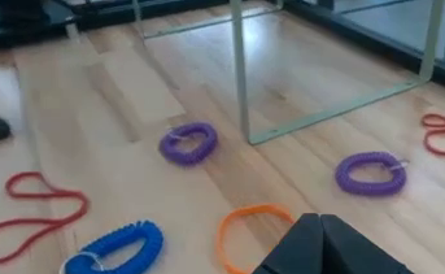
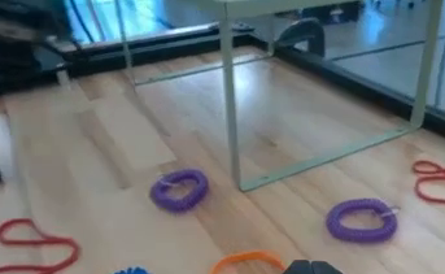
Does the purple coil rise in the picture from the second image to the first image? yes
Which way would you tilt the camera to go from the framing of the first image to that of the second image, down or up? up
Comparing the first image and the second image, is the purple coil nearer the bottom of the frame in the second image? yes
